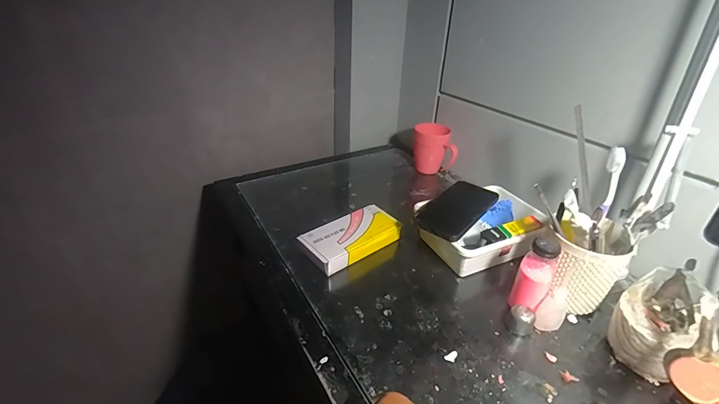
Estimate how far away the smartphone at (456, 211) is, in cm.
56.8
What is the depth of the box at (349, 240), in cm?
57.5
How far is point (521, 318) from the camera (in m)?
0.436
